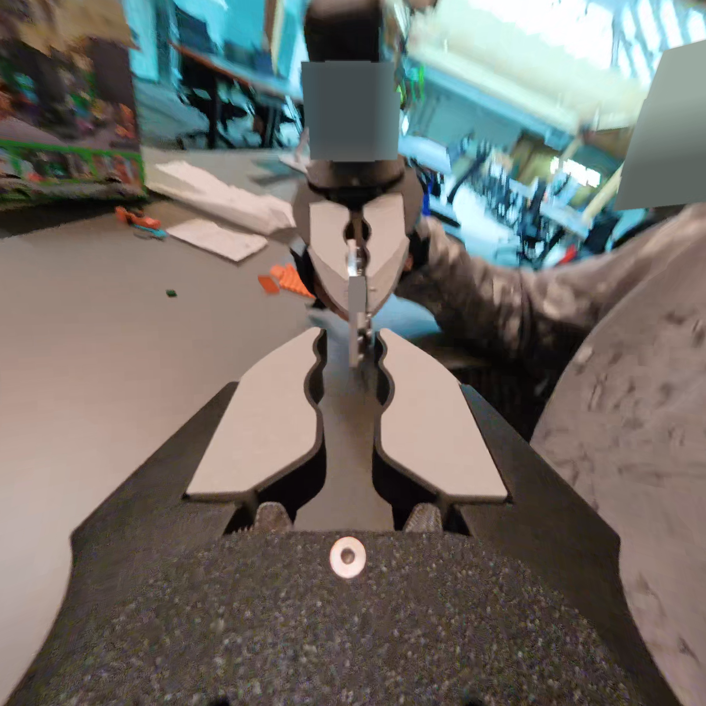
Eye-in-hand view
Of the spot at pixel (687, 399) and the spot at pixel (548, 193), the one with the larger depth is the spot at pixel (548, 193).
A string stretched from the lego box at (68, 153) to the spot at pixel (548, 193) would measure 588.1 centimetres.
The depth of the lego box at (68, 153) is 34.3 centimetres.
